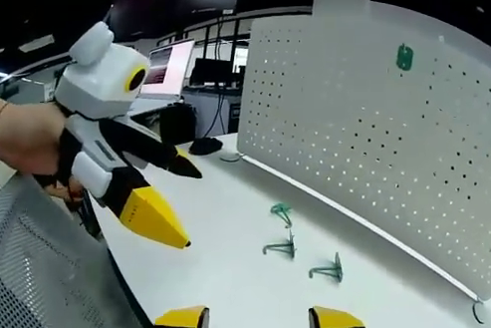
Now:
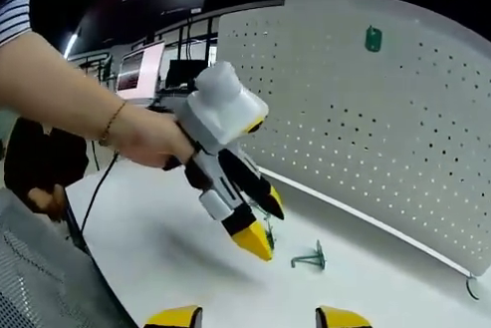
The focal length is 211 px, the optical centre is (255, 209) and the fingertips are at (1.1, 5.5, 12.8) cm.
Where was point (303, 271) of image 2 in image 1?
[320, 282]
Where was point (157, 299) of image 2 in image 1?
[171, 298]
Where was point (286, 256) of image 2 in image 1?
[305, 266]
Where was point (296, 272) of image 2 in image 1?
[312, 282]
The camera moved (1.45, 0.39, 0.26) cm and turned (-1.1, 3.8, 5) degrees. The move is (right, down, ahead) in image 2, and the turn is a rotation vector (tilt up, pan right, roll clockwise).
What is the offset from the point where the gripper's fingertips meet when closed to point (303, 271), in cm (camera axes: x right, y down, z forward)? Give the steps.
Same point in image 1: (320, 282)
Lens distortion: small
Corrected for the turn = (320, 282) rotated by (1.1, -3.8, -5) degrees = (310, 271)
Parallax in x = 310 − 303 = 7 px, too small to triangulate
Estimated depth ≈ 25.8 cm
Right of the camera ≈ 6.1 cm
Down from the camera ≈ 7.9 cm
From the fingertips = (right, down, depth) − fingertips = (6.1, 7.9, 25.8) − (1.1, 5.5, 12.8) = (5.0, 2.4, 13.0) cm
If I closed now, would that point be between the fingertips? no
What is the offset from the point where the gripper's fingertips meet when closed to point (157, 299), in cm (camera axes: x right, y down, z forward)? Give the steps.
Same point in image 1: (171, 298)
Lens distortion: too large to triangulate
Estimated depth ≈ 20.4 cm
Right of the camera ≈ -11.0 cm
Down from the camera ≈ 10.1 cm
From the fingertips = (right, down, depth) − fingertips = (-11.0, 10.1, 20.4) − (1.1, 5.5, 12.8) = (-12.1, 4.6, 7.6) cm
If I closed now, would that point be between the fingertips? no
